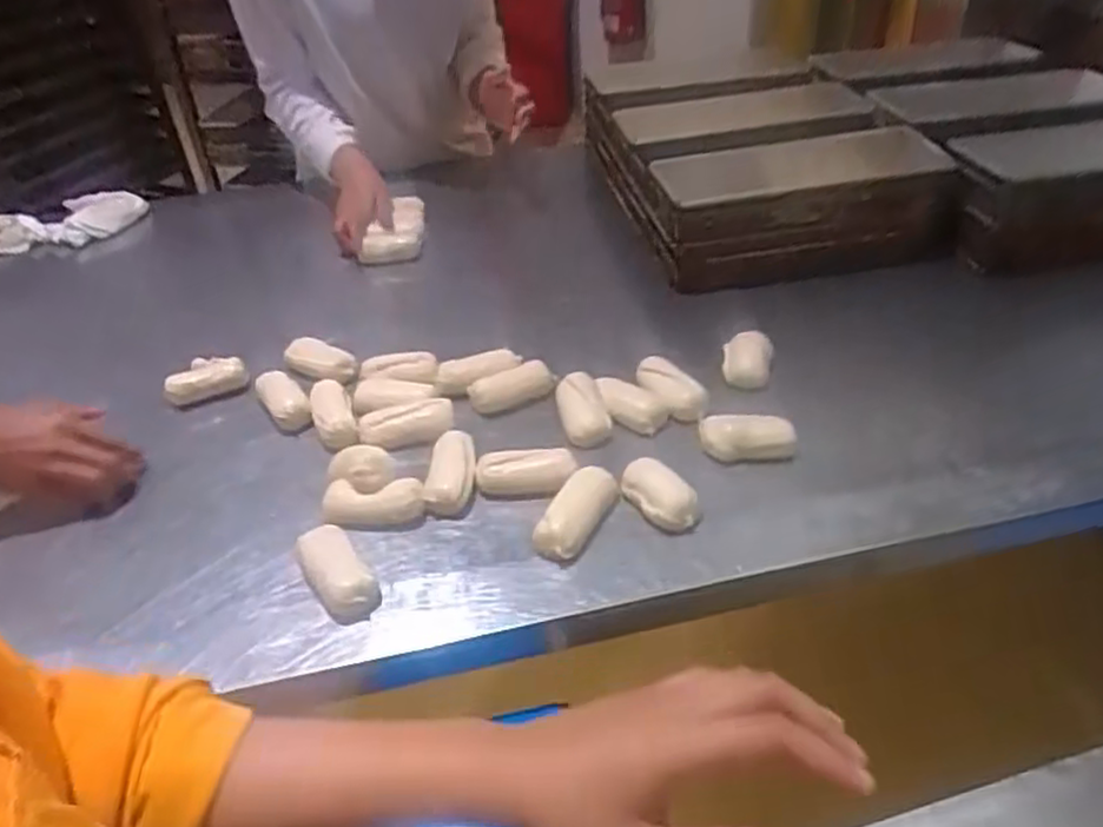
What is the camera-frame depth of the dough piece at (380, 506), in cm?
74.9
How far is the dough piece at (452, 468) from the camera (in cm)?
76.8
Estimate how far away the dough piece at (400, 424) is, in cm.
85.0
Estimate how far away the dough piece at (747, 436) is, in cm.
77.3
